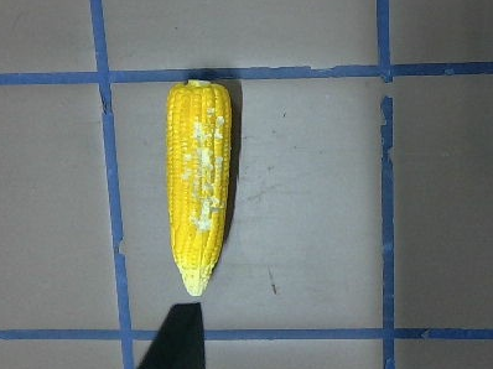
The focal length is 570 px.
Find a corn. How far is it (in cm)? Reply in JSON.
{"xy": [197, 107], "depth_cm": 45.2}
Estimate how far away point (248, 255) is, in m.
0.513
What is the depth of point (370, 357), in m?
0.525
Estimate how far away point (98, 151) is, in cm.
50.2
